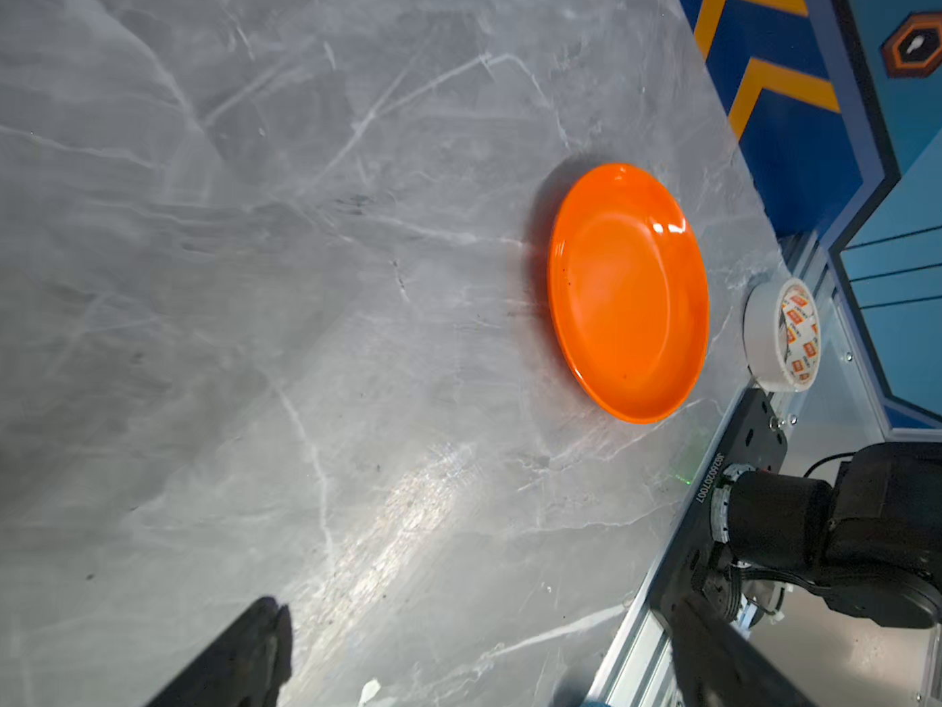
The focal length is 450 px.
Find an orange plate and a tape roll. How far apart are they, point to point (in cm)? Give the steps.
Orange plate: at (626, 292), depth ≈ 30.0 cm
Tape roll: at (785, 334), depth ≈ 38.7 cm
Offset across the image ≈ 16.5 cm
Depth offset = 38.7 − 30.0 = 8.7 cm
Total distance = √(offset across the image² + depth offset²) = √(16.5² + 8.7²) = 18.7 cm
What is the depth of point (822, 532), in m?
0.279
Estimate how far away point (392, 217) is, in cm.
21.5
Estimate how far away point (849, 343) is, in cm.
51.7
